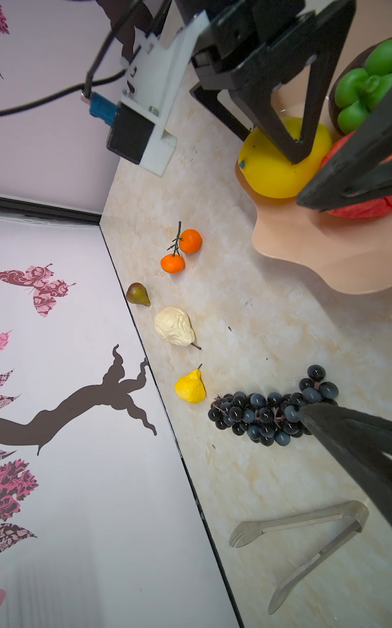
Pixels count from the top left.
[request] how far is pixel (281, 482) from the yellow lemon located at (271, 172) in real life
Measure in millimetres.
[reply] 404
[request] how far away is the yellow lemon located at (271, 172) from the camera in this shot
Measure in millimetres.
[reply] 209
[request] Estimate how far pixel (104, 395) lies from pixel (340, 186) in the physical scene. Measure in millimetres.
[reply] 594
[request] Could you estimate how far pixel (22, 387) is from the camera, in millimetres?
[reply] 487
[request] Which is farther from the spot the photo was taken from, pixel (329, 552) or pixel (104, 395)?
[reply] pixel (104, 395)
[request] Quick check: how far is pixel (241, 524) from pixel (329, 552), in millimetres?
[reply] 156
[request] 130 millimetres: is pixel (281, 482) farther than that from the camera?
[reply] yes
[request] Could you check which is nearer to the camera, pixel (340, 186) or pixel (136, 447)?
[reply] pixel (340, 186)
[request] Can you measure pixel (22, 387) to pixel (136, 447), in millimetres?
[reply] 278
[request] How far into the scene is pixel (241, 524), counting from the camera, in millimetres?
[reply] 380
